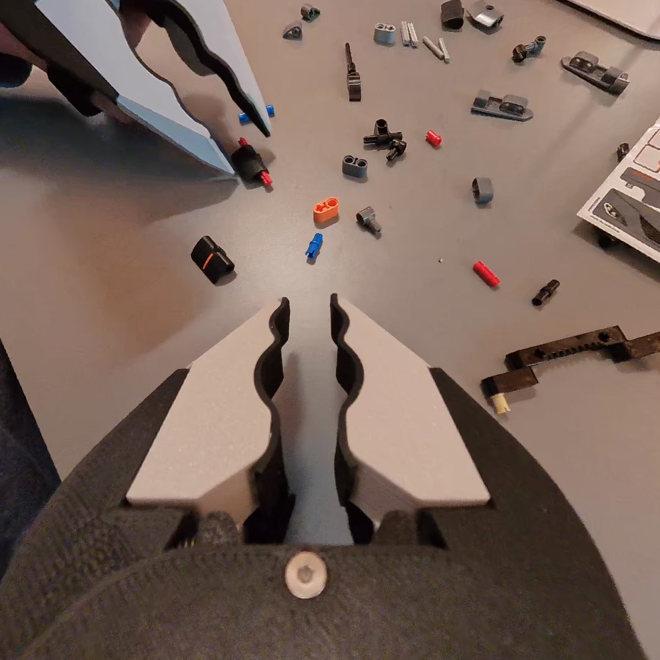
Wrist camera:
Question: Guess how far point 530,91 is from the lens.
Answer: Looks like 24.7 centimeters.

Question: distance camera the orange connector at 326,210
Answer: That's 19.4 centimeters.

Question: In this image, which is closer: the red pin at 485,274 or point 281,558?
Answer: Point 281,558 is in front.

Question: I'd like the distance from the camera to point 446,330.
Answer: It's 17.7 centimeters away.

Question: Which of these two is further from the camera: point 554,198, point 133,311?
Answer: That would be point 554,198.

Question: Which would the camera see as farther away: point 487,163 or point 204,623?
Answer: Point 487,163.

